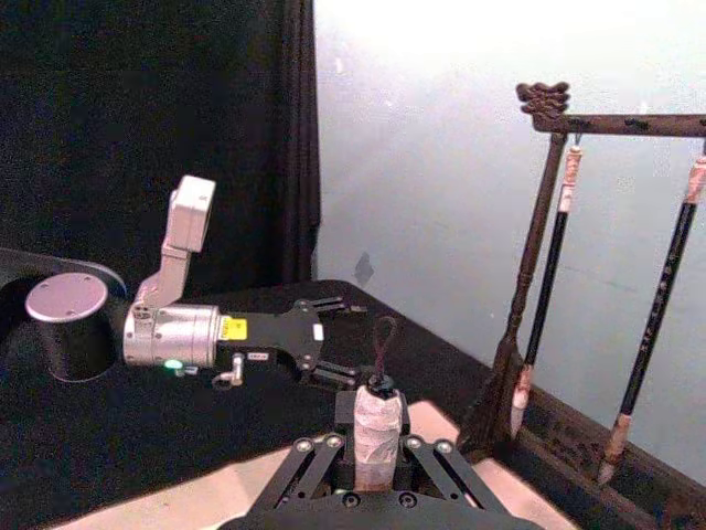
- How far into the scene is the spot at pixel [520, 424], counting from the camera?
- 39.9 centimetres.
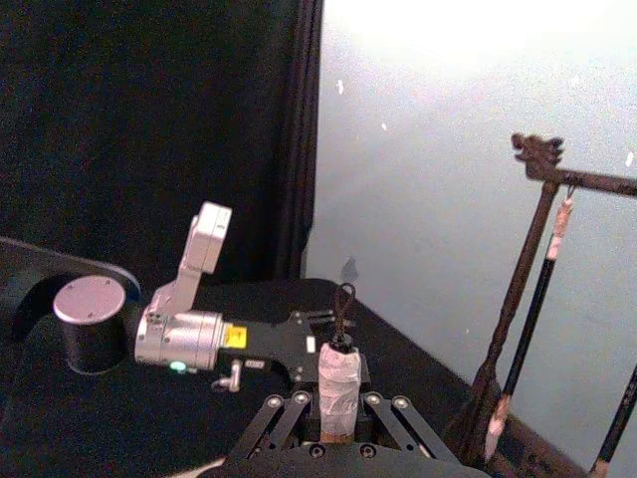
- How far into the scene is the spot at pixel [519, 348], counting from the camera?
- 35.2 centimetres.
